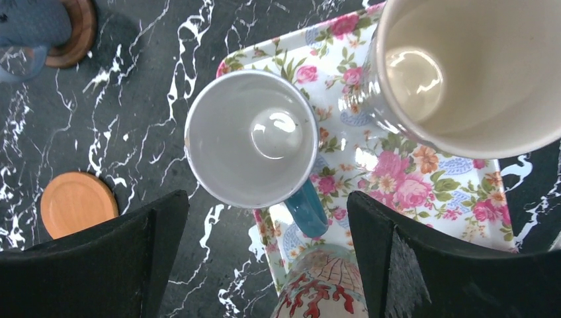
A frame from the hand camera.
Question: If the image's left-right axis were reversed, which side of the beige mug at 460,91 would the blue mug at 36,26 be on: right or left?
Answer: right

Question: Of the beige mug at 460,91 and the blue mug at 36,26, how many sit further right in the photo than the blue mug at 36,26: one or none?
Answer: one

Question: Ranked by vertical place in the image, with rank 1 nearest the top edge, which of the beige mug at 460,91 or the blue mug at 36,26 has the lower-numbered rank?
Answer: the blue mug

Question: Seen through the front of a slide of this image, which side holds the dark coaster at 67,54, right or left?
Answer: left

